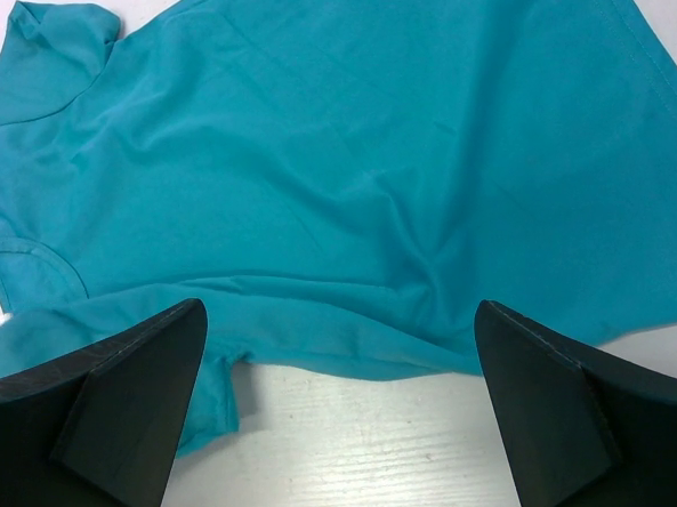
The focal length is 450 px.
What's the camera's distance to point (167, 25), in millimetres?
402 millimetres
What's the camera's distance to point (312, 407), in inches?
12.4 inches
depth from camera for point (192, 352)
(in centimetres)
13.8 centimetres
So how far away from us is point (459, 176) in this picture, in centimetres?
31.0 centimetres
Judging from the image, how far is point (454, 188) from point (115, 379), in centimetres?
26.1 centimetres
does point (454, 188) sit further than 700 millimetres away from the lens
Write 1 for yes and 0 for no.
0
